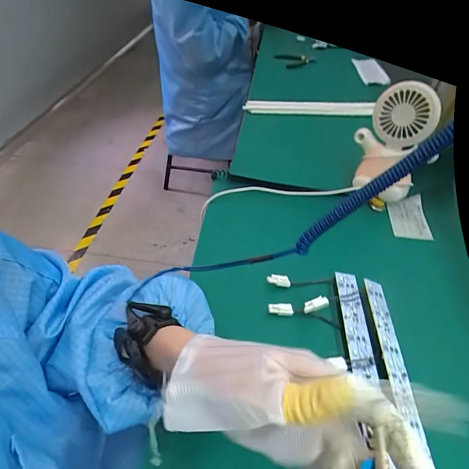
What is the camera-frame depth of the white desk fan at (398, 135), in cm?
47.6
